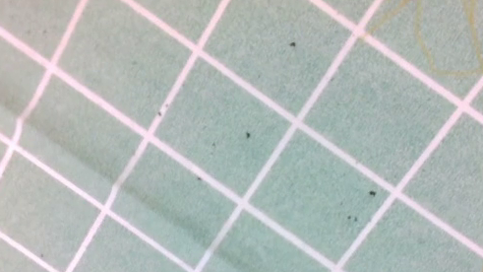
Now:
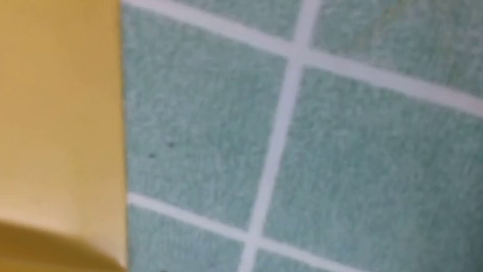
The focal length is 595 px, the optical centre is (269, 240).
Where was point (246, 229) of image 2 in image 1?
[356, 23]
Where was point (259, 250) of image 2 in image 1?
[357, 40]
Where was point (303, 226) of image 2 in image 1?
[388, 28]
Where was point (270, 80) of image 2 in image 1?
out of view
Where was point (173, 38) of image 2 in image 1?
out of view
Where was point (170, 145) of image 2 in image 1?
out of view
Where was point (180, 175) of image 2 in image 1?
out of view
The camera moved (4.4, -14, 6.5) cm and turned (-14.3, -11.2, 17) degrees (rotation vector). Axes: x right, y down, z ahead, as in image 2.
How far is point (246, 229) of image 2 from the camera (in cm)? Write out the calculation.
Match in image 1: (356, 23)
Lens distortion: small
With the camera's turn undone = (356, 23) rotated by (14.3, 11.2, -17) degrees = (394, -218)
Shift in y = -218 - 229 = -447 px
Pixels from centre = -218 - 240 = -458 px
Depth = (focal length * move down - pixels from centre * move ahead) / shift = (595 * (-14) - (-458) * 6.5) / (-447) = (-8330 - (-2977)) / (-447) = -5353 / (-447) = 12.0 cm
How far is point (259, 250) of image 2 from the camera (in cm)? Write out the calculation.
Match in image 1: (357, 40)
Lens distortion: small
With the camera's turn undone = (357, 40) rotated by (14.3, 11.2, -17) degrees = (401, -197)
Shift in y = -197 - 250 = -447 px
Pixels from centre = -197 - 240 = -437 px
Depth = (focal length * move down - pixels from centre * move ahead) / shift = (595 * (-14) - (-437) * 6.5) / (-447) = (-8330 - (-2840.5)) / (-447) = -5489.5 / (-447) = 12.3 cm
